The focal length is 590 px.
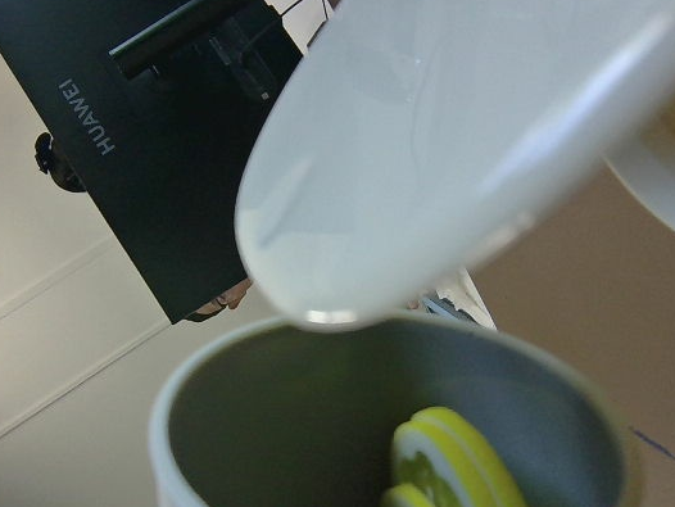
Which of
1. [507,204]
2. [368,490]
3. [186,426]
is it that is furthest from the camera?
[368,490]

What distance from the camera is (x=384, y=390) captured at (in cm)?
14.3

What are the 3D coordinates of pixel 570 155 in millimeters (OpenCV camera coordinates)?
(25, -11, 66)

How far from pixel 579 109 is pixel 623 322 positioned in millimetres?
505

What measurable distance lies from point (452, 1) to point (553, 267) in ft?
1.679

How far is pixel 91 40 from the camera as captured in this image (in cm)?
73.1

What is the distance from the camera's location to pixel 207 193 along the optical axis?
712 mm

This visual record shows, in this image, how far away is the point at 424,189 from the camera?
7.2cm

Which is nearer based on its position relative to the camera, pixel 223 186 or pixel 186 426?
pixel 186 426

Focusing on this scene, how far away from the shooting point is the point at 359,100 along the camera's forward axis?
0.096 metres

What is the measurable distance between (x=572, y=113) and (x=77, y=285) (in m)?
2.680

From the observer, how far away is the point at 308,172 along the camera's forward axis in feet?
0.308

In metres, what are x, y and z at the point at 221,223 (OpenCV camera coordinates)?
(-0.140, -0.036, 0.708)

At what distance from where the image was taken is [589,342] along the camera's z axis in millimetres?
596

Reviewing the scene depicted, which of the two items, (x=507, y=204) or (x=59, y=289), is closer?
(x=507, y=204)

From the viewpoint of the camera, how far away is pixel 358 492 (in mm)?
142

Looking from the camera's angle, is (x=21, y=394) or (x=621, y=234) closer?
(x=621, y=234)

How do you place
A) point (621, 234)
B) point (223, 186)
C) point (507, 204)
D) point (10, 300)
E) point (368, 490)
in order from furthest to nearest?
point (10, 300), point (223, 186), point (621, 234), point (368, 490), point (507, 204)

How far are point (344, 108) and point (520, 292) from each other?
61.6 cm

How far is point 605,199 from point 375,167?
39.7cm

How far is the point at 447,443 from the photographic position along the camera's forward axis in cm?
12.3

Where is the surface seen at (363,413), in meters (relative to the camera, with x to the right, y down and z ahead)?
(0.006, 0.038, 0.142)

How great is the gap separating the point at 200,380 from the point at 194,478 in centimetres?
1.9
